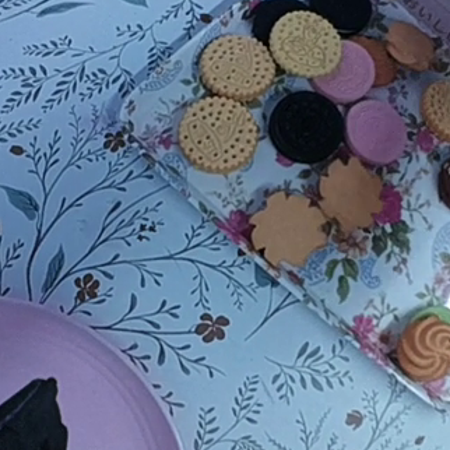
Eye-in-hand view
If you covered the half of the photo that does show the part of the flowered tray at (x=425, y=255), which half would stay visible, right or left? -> left
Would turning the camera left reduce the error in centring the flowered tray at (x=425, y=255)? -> no
